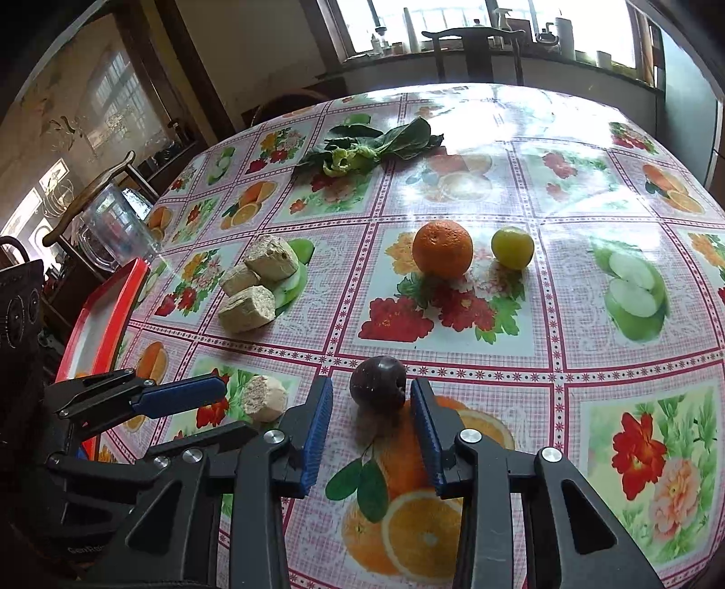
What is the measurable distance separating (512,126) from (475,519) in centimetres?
34.6

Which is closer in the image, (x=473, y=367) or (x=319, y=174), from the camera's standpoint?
(x=473, y=367)

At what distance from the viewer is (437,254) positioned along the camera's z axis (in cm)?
14.7

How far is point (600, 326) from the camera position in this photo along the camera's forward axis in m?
0.113

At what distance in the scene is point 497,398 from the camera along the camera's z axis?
116mm

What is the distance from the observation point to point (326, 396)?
10.7cm

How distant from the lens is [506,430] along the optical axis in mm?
106

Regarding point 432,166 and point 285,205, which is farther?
point 285,205

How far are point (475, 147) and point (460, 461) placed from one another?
27.6 cm

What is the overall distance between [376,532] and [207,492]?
76 mm

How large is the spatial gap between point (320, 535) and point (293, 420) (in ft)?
0.220

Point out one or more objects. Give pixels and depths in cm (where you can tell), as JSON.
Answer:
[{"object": "red tray", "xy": [106, 308]}, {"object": "clear plastic jug", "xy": [113, 229]}, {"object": "yellow-green citrus", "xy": [512, 247], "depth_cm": 14.3}, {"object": "dark purple plum", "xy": [378, 382], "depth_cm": 11.5}]

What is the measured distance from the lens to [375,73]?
105.8cm

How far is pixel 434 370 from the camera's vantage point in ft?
0.440

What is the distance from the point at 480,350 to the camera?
0.133 m

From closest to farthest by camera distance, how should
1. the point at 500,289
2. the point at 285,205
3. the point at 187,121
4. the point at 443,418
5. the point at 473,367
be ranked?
the point at 443,418
the point at 473,367
the point at 500,289
the point at 285,205
the point at 187,121

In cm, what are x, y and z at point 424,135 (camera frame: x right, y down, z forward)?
(5.7, -18.3, 24.3)

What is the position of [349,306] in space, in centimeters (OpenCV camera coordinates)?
(-1.3, -0.3, 17.3)
